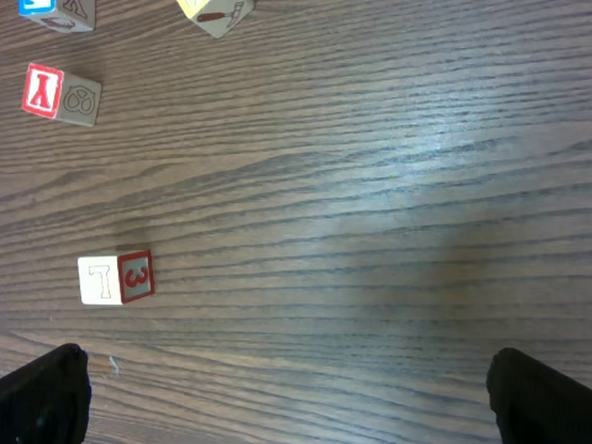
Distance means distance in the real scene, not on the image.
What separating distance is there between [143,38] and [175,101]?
0.048 meters

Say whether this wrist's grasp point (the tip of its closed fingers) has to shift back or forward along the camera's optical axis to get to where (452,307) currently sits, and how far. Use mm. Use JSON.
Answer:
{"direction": "forward", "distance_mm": 109}

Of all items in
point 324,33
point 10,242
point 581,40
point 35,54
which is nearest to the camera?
point 581,40

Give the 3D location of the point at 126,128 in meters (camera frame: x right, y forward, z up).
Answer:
(-0.112, 0.264, 0.061)

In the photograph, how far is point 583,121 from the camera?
0.589 feet

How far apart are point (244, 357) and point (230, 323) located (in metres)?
0.022

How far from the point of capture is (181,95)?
248 millimetres

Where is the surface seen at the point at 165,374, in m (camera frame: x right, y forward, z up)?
(-0.087, 0.266, -0.101)

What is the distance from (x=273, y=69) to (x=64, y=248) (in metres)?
0.197

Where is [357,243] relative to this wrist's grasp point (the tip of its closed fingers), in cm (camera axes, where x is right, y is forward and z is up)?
(3.3, 12.3, 2.3)

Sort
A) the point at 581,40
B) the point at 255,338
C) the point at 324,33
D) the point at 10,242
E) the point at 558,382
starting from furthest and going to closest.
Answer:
the point at 10,242 → the point at 255,338 → the point at 324,33 → the point at 581,40 → the point at 558,382

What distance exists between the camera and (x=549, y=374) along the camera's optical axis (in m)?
0.076

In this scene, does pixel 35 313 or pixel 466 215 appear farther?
pixel 35 313

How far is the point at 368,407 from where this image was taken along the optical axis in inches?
8.74

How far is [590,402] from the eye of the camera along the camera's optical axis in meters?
0.066

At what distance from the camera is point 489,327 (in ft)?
0.652

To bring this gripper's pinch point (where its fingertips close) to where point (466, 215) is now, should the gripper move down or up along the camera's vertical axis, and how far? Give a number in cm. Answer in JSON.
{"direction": "up", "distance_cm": 3.8}

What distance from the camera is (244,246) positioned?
241mm

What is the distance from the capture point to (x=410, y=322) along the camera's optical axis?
211 mm

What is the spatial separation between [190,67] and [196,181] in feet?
0.231

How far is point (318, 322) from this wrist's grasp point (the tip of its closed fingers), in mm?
136

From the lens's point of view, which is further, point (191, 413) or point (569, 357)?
point (191, 413)

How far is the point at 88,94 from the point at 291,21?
0.142 meters

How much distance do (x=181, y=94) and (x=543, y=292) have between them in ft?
0.748

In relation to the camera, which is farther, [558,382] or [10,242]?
[10,242]

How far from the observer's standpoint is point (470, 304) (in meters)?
0.201

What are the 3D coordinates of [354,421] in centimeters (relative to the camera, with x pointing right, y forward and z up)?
(3.3, 22.5, -11.2)
